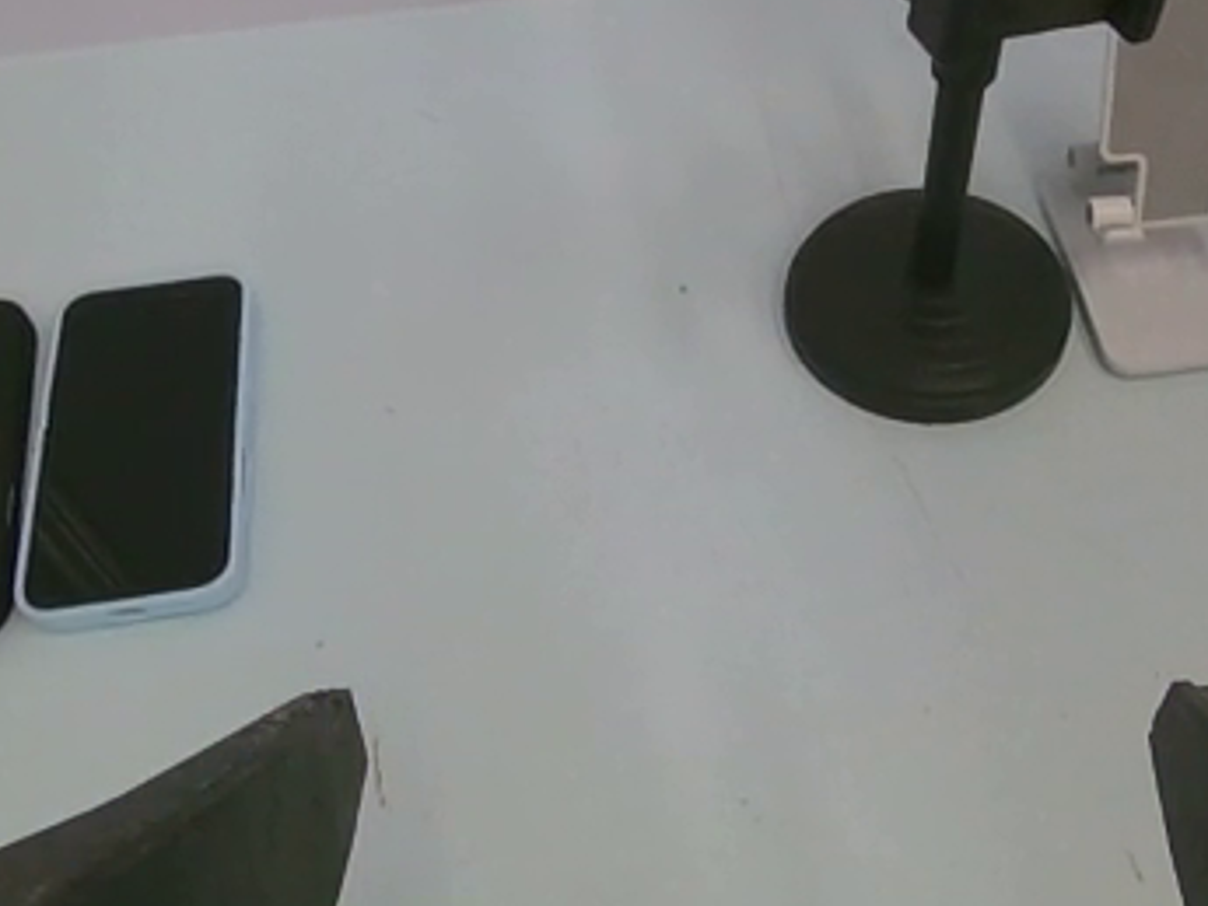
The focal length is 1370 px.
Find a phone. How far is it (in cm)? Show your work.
Location: (138, 494)
Edges: (31, 451), (245, 454)
Size in the image = √((245 − 31)² + (454 − 451)²) = 214 px
Physical size ≈ 7.7 cm
Distance from the camera = focal length × physical size / size in the image = 1370 × 7.7 / 214 = 49.3 cm
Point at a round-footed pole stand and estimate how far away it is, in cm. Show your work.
Location: (940, 348)
Edges: (786, 306), (1069, 306)
Size in the image = 1069 − 786 = 283 px
Physical size ≈ 10.9 cm
Distance from the camera = focal length × physical size / size in the image = 1370 × 10.9 / 283 = 52.8 cm
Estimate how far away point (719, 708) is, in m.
0.448
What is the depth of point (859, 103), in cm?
60.9
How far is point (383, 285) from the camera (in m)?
0.546
